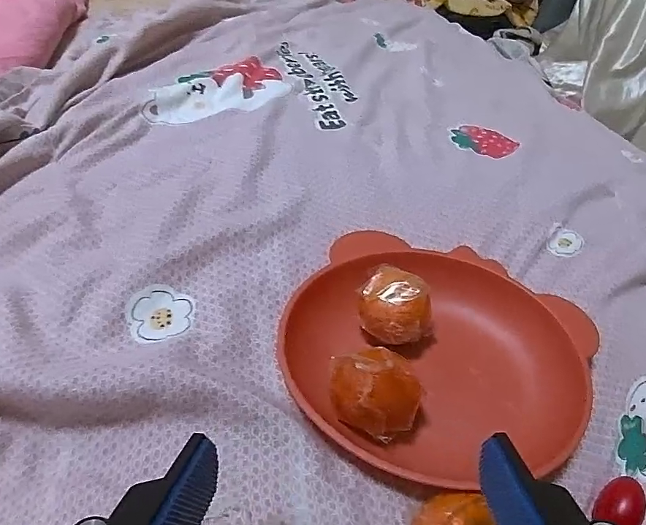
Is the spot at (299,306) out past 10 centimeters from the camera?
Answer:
yes
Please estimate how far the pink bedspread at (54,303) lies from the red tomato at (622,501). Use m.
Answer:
0.307 meters
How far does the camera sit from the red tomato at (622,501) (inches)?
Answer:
6.2 inches
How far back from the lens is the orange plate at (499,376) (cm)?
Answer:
21.8 centimeters
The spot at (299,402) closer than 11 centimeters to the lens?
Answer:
no
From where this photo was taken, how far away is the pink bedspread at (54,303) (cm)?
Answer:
20.9 centimeters
